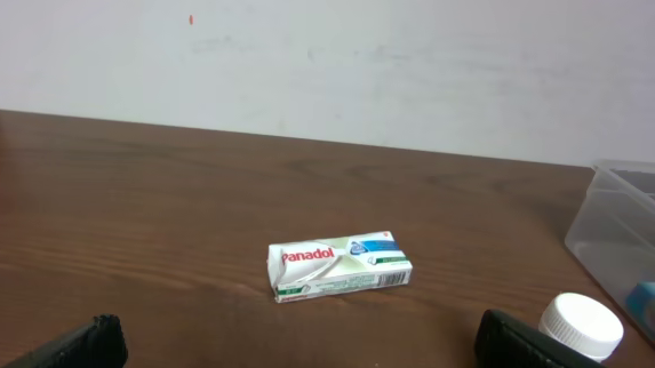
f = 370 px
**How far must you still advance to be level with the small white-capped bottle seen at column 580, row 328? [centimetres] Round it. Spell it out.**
Six centimetres.

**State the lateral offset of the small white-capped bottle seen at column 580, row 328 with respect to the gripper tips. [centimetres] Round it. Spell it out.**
Fourteen centimetres to the right.

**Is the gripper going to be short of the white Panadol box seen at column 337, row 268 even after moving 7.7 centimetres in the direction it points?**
Yes.

